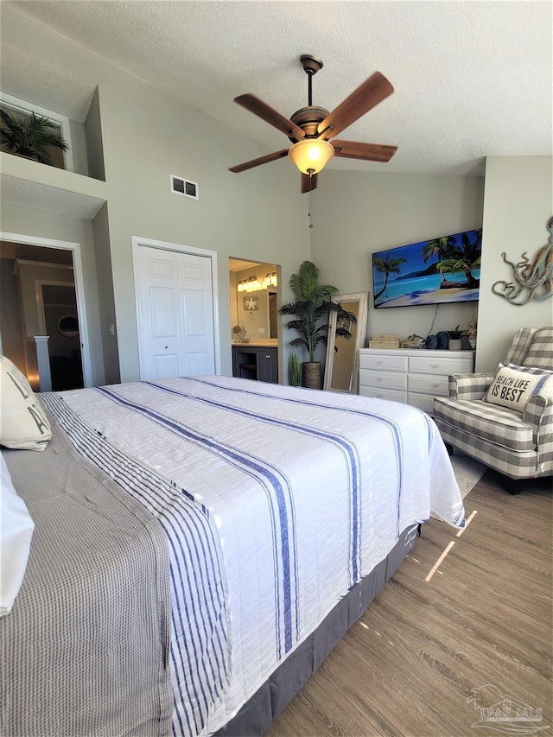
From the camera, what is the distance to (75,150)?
3467mm

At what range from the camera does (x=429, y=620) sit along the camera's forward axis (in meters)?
1.24

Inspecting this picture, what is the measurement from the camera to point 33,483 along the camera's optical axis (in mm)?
832

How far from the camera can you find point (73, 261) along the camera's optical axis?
360 centimetres

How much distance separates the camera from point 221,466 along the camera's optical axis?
2.92ft

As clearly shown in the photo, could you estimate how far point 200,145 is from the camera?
379 centimetres

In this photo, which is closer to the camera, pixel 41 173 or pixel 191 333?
pixel 41 173

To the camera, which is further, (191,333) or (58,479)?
(191,333)

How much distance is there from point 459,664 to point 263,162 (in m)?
3.12

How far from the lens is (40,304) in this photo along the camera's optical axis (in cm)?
581

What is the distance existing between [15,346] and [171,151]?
481cm

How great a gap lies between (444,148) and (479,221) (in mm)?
946

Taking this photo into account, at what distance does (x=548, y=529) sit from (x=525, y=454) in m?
0.47

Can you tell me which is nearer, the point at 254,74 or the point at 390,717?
the point at 390,717

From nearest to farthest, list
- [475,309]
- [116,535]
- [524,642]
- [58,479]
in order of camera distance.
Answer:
[116,535], [58,479], [524,642], [475,309]

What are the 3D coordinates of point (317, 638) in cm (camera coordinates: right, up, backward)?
(13, -86, -100)

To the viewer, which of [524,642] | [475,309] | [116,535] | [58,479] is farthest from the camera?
[475,309]

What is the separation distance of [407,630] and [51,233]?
441 centimetres

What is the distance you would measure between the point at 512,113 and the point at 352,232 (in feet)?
7.73

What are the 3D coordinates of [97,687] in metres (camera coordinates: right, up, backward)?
(-0.29, -0.52, -0.52)

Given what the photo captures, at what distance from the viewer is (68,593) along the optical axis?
495 mm

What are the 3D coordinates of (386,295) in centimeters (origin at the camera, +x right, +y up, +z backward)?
(154, 102, -438)

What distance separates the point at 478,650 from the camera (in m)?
1.12
